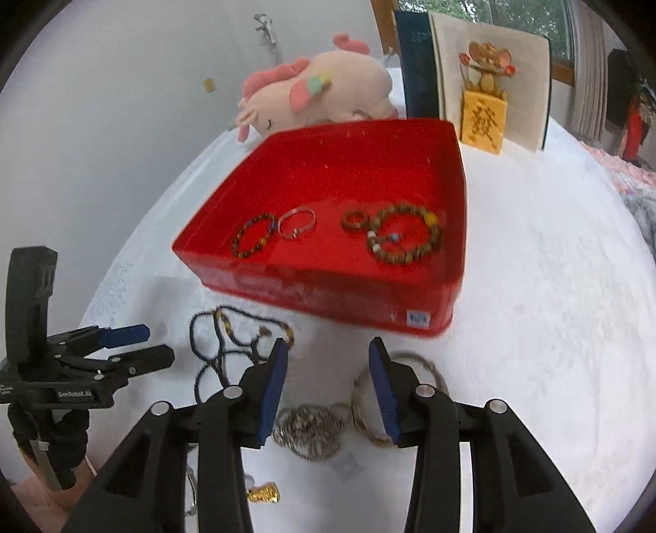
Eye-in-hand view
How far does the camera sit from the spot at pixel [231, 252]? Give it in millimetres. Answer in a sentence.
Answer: The distance from the camera to the spot at pixel [231, 252] is 281 millimetres.
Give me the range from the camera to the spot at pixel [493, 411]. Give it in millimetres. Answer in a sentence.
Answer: Looking through the camera, the spot at pixel [493, 411] is about 61 millimetres away.
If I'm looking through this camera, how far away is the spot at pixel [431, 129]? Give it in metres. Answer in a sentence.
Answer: Along the camera's viewing axis, the spot at pixel [431, 129] is 0.236 metres out.
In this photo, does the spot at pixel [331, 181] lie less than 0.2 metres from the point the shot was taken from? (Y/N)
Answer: N
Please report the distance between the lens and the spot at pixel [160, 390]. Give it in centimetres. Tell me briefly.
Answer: The spot at pixel [160, 390] sits 20.1 centimetres from the camera.
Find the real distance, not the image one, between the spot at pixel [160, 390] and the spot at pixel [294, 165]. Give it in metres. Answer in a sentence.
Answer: The actual distance between the spot at pixel [160, 390] and the spot at pixel [294, 165] is close to 0.351 metres.
